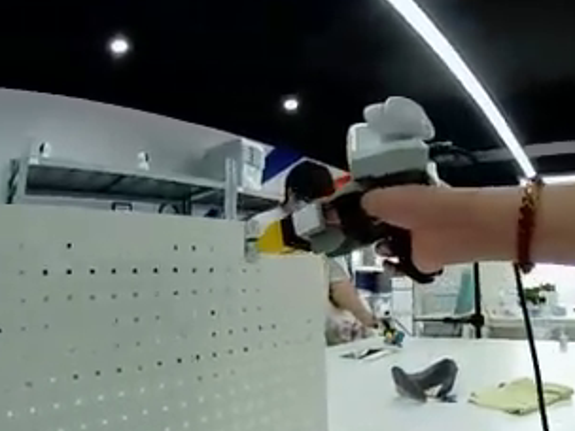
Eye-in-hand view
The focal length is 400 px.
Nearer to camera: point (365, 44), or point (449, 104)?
Point (365, 44) is nearer the lens.
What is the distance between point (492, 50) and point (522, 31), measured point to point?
I'd say 1.2 feet.
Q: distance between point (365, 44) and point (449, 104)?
Roughly 4.7 feet.
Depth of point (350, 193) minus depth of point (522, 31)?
That's about -7.2 feet.
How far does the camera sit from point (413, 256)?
Its depth is about 1.0 feet.
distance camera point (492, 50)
Somewhere near 9.4 feet.
